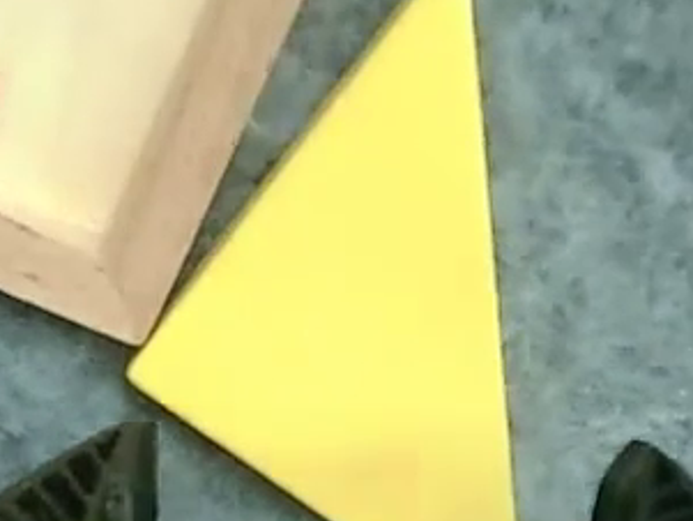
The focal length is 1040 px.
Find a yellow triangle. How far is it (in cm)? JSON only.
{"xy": [328, 346], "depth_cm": 13.3}
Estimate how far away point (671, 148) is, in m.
0.136
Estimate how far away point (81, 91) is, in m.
0.132
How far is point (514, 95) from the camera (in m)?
0.134
